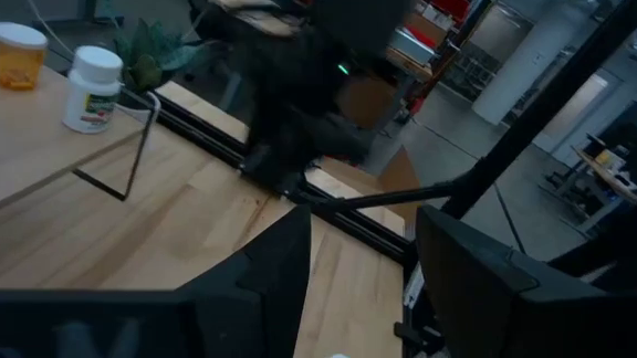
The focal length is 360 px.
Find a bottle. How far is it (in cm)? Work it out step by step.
Location: (97, 64)
Opposite edges: (88, 133), (98, 47)
Size in the image = sqrt((98 - 88)**2 + (133 - 47)**2) = 87 px
Actual size ~ 10.4 cm
Depth = focal length * actual size / size in the image = 360 * 10.4 / 87 = 43.0 cm
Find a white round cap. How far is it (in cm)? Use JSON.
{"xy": [17, 35], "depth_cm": 40.4}
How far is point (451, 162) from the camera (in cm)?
443.9
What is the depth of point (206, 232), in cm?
60.3
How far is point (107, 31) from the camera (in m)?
2.936
